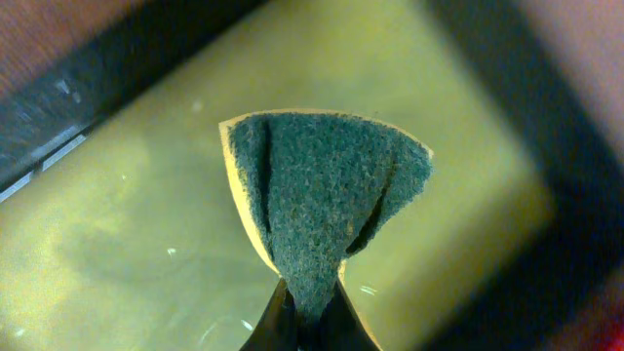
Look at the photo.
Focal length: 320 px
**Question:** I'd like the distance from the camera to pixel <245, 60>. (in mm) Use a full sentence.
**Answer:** Pixel <245, 60> is at a depth of 135 millimetres.

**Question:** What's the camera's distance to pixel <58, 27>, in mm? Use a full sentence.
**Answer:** Pixel <58, 27> has a depth from the camera of 127 millimetres.

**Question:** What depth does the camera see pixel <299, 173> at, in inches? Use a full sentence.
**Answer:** The camera is separated from pixel <299, 173> by 2.9 inches.

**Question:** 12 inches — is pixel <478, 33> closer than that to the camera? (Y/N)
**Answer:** Y

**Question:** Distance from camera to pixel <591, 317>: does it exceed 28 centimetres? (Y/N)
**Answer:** N

